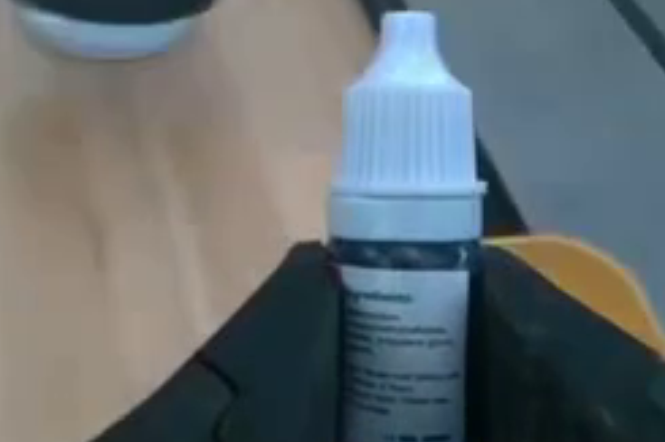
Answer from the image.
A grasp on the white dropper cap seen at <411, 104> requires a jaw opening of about 1.4cm.
